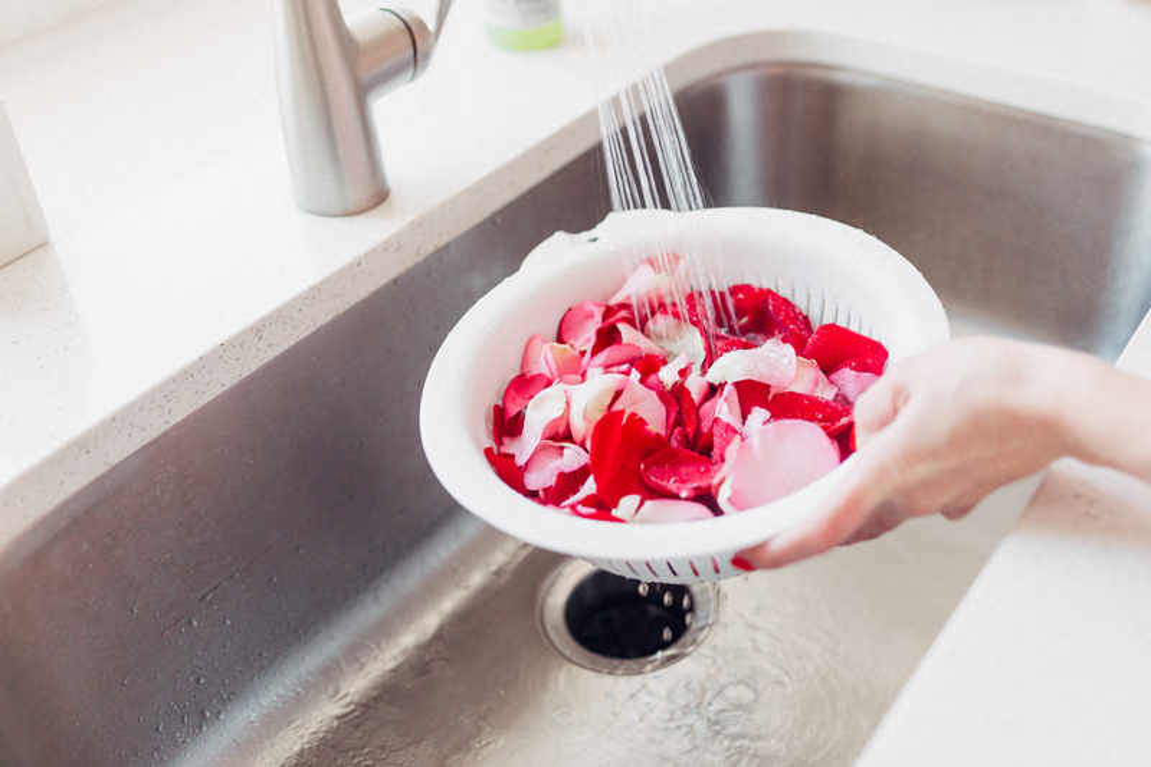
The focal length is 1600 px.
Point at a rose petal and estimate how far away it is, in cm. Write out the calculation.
Location: (777, 464)
Opposite edges: (720, 495), (826, 435)
Size in the image = √((826 − 720)² + (495 − 435)²) = 122 px
True size ≈ 5.8 cm
Depth = focal length × true size ÷ size in the image = 1600 × 5.8 ÷ 122 = 76.1 cm
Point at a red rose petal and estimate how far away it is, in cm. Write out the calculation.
Location: (622, 455)
Opposite edges: (613, 507), (629, 413)
Size in the image = √((629 − 613)² + (507 − 413)²) = 95 px
True size ≈ 4.7 cm
Depth = focal length × true size ÷ size in the image = 1600 × 4.7 ÷ 95 = 79.2 cm
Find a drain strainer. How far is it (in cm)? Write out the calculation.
Location: (622, 619)
Opposite edges: (538, 610), (708, 626)
Size in the image = √((708 − 538)² + (626 − 610)²) = 171 px
True size ≈ 10.9 cm
Depth = focal length × true size ÷ size in the image = 1600 × 10.9 ÷ 171 = 102.0 cm
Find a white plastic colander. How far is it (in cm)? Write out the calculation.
Location: (597, 272)
Opposite edges: (433, 466), (895, 255)
Size in the image = √((895 − 433)² + (466 − 255)²) = 508 px
True size ≈ 26.7 cm
Depth = focal length × true size ÷ size in the image = 1600 × 26.7 ÷ 508 = 84.1 cm
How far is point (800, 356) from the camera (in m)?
0.855
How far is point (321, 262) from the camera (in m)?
0.895
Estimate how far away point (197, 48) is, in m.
1.190
